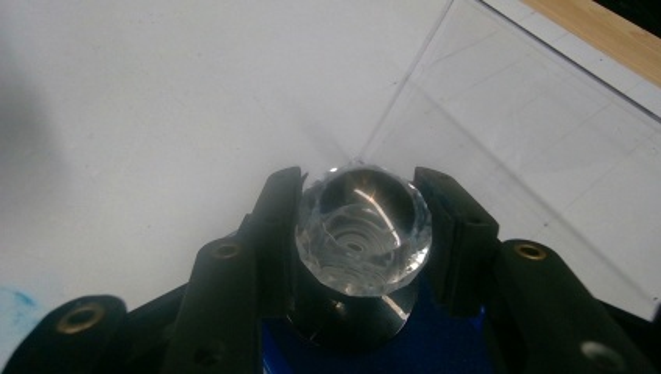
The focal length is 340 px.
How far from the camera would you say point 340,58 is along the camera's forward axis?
229 millimetres

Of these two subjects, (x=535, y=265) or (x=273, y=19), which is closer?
(x=535, y=265)

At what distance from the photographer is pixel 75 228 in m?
0.16

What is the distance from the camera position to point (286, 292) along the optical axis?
7.9 cm

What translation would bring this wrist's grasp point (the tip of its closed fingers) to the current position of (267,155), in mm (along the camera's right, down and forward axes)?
(-43, -24, 74)

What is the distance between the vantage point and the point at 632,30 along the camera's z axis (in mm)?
296

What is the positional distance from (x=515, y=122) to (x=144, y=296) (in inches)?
8.76

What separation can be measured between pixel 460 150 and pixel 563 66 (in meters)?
0.12

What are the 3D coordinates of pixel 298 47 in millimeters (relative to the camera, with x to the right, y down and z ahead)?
(-21, -96, 233)

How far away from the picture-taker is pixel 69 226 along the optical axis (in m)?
0.16

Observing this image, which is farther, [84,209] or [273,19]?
[273,19]

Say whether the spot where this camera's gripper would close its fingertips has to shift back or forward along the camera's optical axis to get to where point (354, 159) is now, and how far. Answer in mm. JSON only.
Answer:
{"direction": "forward", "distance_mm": 75}

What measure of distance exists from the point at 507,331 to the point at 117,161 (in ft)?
0.62

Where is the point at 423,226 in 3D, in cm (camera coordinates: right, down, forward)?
(2.4, 1.0, 8.7)

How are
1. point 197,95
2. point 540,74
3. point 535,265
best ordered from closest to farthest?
1. point 535,265
2. point 197,95
3. point 540,74

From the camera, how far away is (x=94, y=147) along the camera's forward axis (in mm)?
183

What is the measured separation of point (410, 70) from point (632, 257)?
16.0 centimetres

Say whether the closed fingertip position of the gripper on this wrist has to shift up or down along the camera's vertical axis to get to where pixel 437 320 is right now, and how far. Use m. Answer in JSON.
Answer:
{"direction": "down", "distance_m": 0.046}

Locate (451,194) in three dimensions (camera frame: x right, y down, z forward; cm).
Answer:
(3.2, 0.2, 8.8)

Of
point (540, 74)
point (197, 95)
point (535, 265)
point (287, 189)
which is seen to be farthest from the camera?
point (540, 74)

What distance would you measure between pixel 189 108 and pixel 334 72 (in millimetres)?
93

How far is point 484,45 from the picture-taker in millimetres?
245

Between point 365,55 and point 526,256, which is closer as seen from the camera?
point 526,256

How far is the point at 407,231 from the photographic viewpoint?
3.41 inches

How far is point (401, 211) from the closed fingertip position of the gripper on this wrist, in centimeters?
2.6

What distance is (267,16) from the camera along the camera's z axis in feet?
0.81

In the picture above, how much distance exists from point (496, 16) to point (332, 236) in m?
0.27
